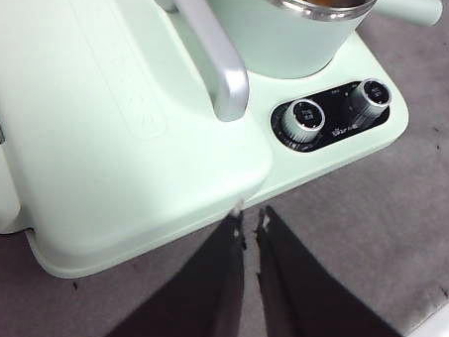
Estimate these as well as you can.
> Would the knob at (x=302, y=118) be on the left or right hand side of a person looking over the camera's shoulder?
Right
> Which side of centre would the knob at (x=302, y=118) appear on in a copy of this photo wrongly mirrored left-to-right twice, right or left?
Right
